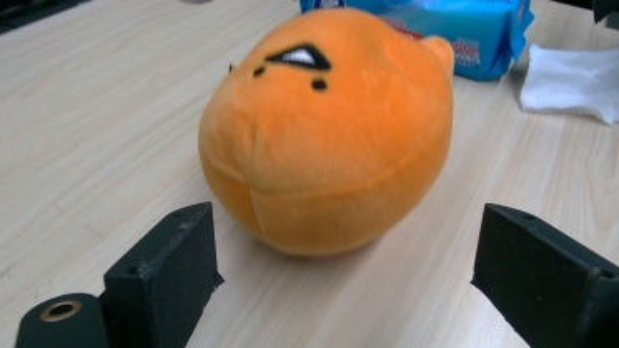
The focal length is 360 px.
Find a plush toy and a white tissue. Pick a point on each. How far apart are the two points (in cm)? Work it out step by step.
Plush toy: pixel (325, 125), depth ≈ 13.7 cm
White tissue: pixel (579, 82), depth ≈ 30.2 cm
Difference in the image plane ≈ 23.1 cm
Depth difference = 30.2 - 13.7 = 16.5 cm
Total distance = sqrt(difference in the image plane^2 + depth difference^2) = sqrt(23.1^2 + 16.5^2) = 28.4 cm
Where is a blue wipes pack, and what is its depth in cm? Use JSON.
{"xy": [481, 25], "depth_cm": 29.1}
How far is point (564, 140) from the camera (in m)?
0.278
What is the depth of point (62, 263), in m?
0.199
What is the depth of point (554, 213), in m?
0.231
